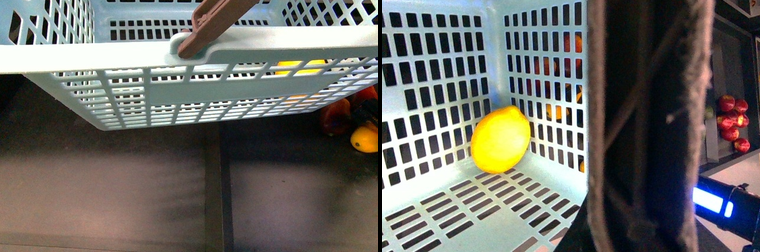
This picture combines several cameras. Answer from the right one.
### What does the lemon @ (500, 140) measure across? In millimeters, please. Reply in plain English.
76 mm

### How much distance separates the camera from the lemon @ (500, 140)? In millimeters, please. Reply in plain English.
Depth: 302 mm.

